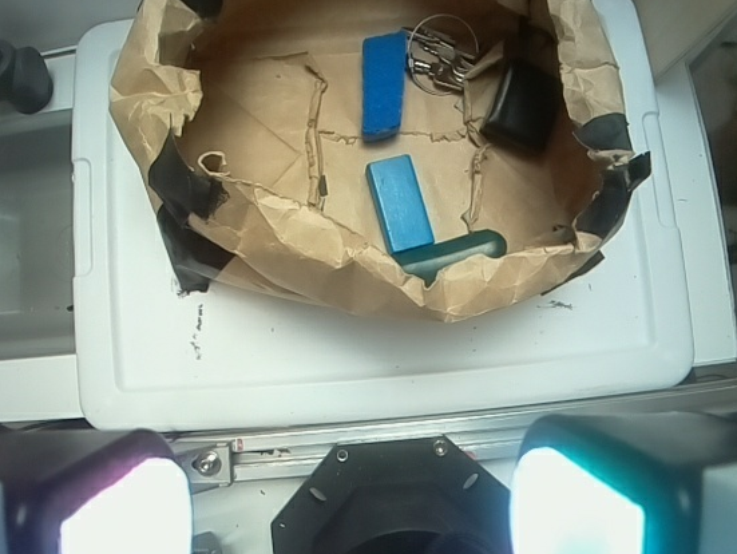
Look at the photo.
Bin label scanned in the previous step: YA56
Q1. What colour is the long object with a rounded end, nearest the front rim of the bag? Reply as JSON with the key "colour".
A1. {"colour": "dark green"}

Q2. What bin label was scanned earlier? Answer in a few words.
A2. YA56

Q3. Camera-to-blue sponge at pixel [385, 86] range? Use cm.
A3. about 29.8 centimetres

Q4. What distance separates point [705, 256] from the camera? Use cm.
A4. about 31.1 centimetres

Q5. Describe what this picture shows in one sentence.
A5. A crumpled, open bag on a white plastic lid or tray holds a set of keys, two blue blocks, a dark green rounded object and a black item, with parts of a gripper at the bottom of the view.

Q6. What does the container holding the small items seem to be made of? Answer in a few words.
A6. Brown paper

